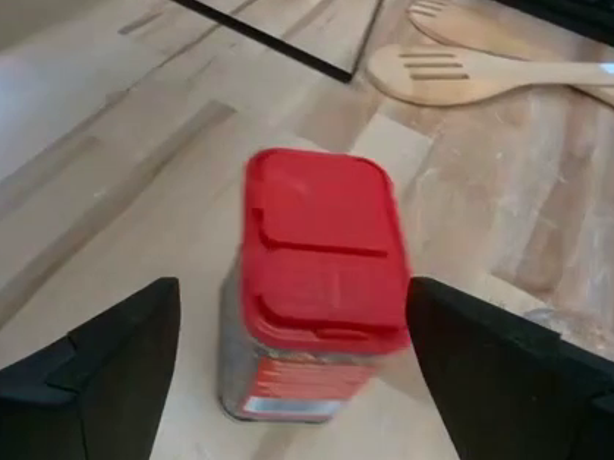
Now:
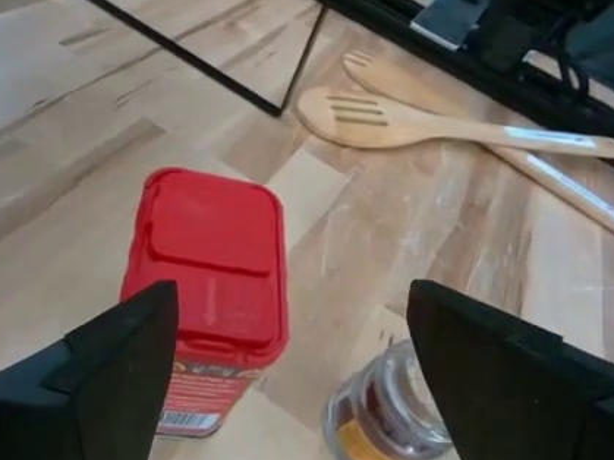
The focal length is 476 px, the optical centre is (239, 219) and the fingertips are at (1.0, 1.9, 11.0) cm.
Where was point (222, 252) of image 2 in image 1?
[338, 234]
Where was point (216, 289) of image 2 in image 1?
[337, 273]
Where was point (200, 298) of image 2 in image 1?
[322, 285]
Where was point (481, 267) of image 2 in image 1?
[590, 222]
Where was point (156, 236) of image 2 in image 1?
[268, 223]
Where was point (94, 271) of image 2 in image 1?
[189, 263]
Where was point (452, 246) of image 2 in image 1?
[555, 202]
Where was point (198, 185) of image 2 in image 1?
[300, 164]
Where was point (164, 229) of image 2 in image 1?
[275, 214]
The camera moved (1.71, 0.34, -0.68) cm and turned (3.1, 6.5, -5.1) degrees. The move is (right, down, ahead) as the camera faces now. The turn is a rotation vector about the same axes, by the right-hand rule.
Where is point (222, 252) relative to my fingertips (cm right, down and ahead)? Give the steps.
Same point in image 1: (338, 234)
Lens distortion: small
With the camera's turn undone = (338, 234) rotated by (-3.1, -6.5, 5.1) degrees = (280, 266)
Shift in x = 280 - 222 = 58 px
Pixels from centre = 280 - 239 = 41 px
Depth = (focal length * move right - pixels from centre * move ahead) / shift = (476 * 1.71 - 41 * (-0.68)) / 58 = (813.96 - (-27.88)) / 58 = 841.84 / 58 = 14.5 cm
Right of the camera = (x - centre x) * depth / focal length = (222 - 239) * 14.5 / 476 = -0.5 cm
Down from the camera = (y - centre y) * depth / focal length = (252 - 219) * 14.5 / 476 = 1.0 cm
Offset = (right, down, depth) - fingertips = (-0.5, 1.0, 14.5) - (1.0, 1.9, 11.0) = (-1.5, -0.9, 3.5) cm
Would the fingertips close on that exact spot? no
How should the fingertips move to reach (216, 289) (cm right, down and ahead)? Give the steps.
Same point in image 1: (337, 273)
Lens distortion: small
With the camera's turn undone = (337, 273) rotated by (-3.1, -6.5, 5.1) degrees = (276, 304)
Shift in x = 276 - 216 = 60 px
Pixels from centre = 276 - 239 = 37 px
Depth = (focal length * move right - pixels from centre * move ahead) / shift = (476 * 1.71 - 37 * (-0.68)) / 60 = (813.96 - (-25.16)) / 60 = 839.12 / 60 = 14.0 cm
Right of the camera = (x - centre x) * depth / focal length = (216 - 239) * 14.0 / 476 = -0.7 cm
Down from the camera = (y - centre y) * depth / focal length = (289 - 219) * 14.0 / 476 = 2.1 cm
Offset = (right, down, depth) - fingertips = (-0.7, 2.1, 14.0) - (1.0, 1.9, 11.0) = (-1.7, 0.2, 3.0) cm
Would the fingertips close on that exact spot? no
